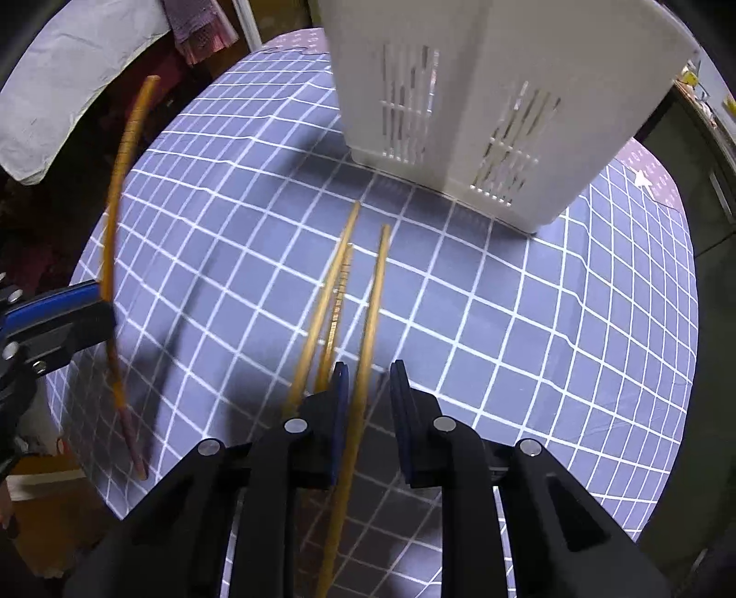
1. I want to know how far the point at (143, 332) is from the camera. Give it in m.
0.151 metres
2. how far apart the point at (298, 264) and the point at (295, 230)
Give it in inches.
0.9 inches
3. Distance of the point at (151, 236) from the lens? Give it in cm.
17.1 centimetres
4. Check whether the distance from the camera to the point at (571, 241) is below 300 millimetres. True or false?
true
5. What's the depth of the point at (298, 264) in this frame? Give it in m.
0.155 metres
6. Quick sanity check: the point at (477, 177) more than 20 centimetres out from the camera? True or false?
false
